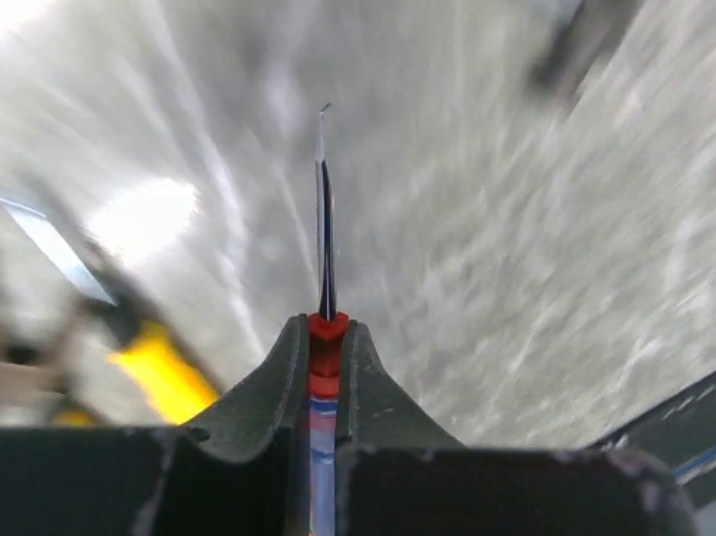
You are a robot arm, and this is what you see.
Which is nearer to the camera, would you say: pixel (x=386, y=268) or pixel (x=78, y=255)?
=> pixel (x=78, y=255)
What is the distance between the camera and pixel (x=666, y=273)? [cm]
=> about 27.0 centimeters
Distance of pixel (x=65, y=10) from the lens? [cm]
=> about 15.5 centimeters
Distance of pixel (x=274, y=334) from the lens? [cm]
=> about 22.8 centimeters
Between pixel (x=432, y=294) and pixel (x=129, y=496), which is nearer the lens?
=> pixel (x=129, y=496)
